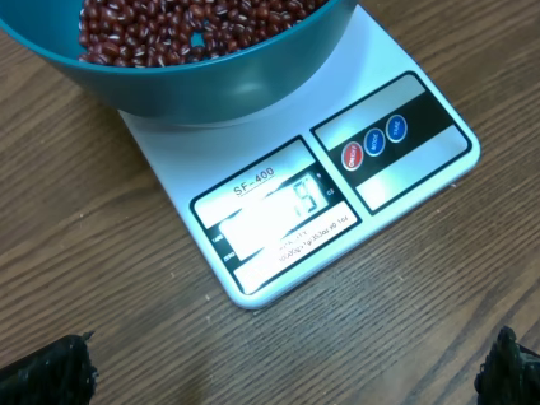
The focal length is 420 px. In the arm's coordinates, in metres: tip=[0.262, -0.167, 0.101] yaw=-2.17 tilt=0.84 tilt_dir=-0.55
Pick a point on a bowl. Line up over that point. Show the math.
Bowl: pixel (191, 92)
Where the gripper would land: (303, 371)
Error right in the picture ≈ -0.037 m
Error up in the picture ≈ 0.093 m
Picture right, in the arm's axes = (cos(yaw), sin(yaw)) = (cos(-2.17), sin(-2.17)) = (-0.564, -0.826)
Picture up, in the arm's axes = (-sin(yaw), cos(yaw)) = (0.826, -0.564)
Move = error right × picture right + error up × picture up = -0.037 × (-0.564, -0.826) + 0.093 × (0.826, -0.564) = (0.098, -0.022) m
New position = tip + move = (0.262, -0.167) + (0.098, -0.022) = (0.360, -0.189) m
Length of the move = √(0.098² + (-0.022)²) = 0.100 m
Already lined up (within 0.02 m)? 0.100 ≥ 0.02, so no
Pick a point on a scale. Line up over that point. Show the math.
Scale: pixel (403, 186)
Where the gripper would land: (303, 371)
Error right in the picture ≈ 0.052 m
Error up in the picture ≈ 0.087 m
Picture right, in the arm's axes = (cos(yaw), sin(yaw)) = (cos(-2.17), sin(-2.17)) = (-0.564, -0.826)
Picture up, in the arm's axes = (-sin(yaw), cos(yaw)) = (0.826, -0.564)
Move = error right × picture right + error up × picture up = 0.052 × (-0.564, -0.826) + 0.087 × (0.826, -0.564) = (0.043, -0.092) m
New position = tip + move = (0.262, -0.167) + (0.043, -0.092) = (0.305, -0.259) m
Length of the move = √(0.043² + (-0.092)²) = 0.102 m
Already lined up (within 0.02 m)? 0.102 ≥ 0.02, so no
